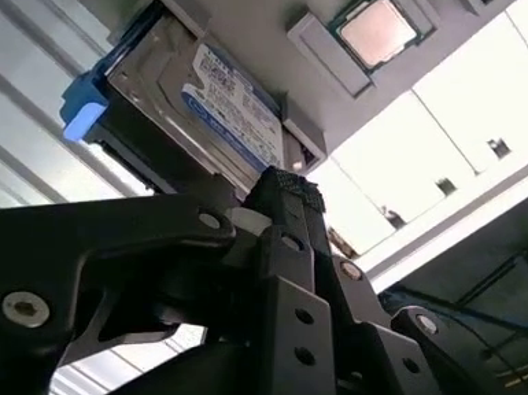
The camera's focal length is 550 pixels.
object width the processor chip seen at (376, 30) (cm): 3.0
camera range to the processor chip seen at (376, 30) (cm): 29.0
